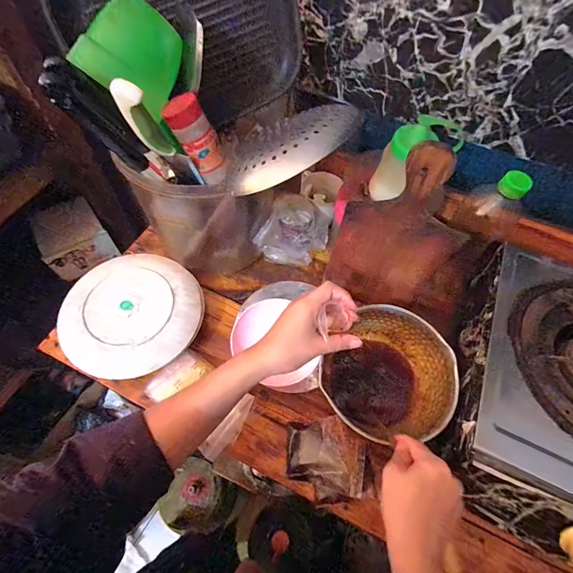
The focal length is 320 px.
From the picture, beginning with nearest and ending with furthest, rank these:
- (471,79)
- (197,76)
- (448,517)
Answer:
(448,517), (197,76), (471,79)

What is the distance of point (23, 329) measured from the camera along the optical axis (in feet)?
3.212

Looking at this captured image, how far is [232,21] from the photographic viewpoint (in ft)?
1.314

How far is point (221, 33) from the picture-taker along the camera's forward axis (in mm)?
405

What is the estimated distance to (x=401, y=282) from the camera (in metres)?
0.511

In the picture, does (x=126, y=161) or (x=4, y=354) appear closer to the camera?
(x=126, y=161)

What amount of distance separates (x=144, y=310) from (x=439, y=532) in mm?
433

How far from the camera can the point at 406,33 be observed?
44.2cm

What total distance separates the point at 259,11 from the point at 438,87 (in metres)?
0.273

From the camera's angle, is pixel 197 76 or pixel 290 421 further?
pixel 290 421

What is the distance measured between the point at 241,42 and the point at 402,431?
1.843 feet

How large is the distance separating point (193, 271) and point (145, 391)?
198 millimetres

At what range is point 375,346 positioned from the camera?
1.724 feet

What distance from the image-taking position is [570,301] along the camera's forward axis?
45.6 centimetres

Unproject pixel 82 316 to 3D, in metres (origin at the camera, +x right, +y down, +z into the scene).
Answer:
(-0.287, 0.043, 0.457)

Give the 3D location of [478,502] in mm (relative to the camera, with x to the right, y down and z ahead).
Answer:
(232, 261, 392)

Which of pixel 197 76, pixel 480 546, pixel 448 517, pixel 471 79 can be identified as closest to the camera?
pixel 448 517

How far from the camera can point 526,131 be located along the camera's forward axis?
48.6 centimetres

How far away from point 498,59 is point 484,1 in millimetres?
72

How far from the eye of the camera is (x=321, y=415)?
18.48 inches

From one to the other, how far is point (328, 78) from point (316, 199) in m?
0.197

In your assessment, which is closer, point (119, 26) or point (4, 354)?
point (119, 26)

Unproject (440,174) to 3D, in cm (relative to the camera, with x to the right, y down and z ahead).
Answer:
(17.1, -12.5, 36.1)
